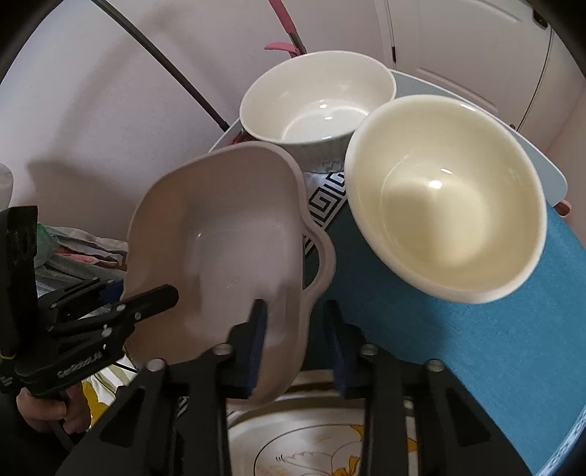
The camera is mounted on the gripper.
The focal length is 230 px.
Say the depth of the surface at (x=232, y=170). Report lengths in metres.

about 0.123 metres

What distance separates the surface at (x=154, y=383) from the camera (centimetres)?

about 5.2 centimetres

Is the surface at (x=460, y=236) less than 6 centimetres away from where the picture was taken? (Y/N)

N

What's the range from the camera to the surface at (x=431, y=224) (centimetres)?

about 10.8 centimetres

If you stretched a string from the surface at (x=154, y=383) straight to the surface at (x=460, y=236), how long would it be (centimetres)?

about 15.5 centimetres

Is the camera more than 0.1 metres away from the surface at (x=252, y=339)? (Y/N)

N

